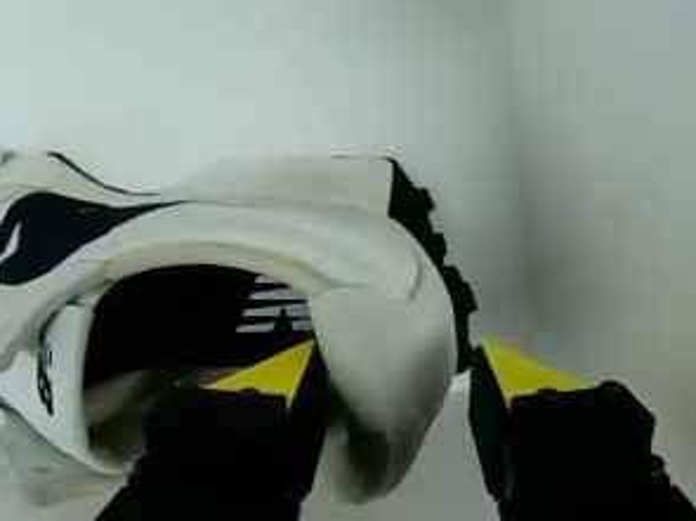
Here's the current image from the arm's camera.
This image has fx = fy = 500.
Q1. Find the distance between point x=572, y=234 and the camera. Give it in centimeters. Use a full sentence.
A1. In this image, the depth of point x=572, y=234 is roughly 14.6 cm.

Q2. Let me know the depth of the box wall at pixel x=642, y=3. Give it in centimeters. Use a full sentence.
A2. The box wall at pixel x=642, y=3 sits 8.1 cm from the camera.

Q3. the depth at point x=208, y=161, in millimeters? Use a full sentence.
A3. From the viewpoint of this photo, point x=208, y=161 is 194 mm away.

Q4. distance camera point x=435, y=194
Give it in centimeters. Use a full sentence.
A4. The distance from the camera to point x=435, y=194 is 19.2 cm.

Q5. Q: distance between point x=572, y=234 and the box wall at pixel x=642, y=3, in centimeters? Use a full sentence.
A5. In the real scene, point x=572, y=234 and the box wall at pixel x=642, y=3 are separated by 8.0 cm, point to point.

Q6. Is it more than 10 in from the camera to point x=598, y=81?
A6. No.

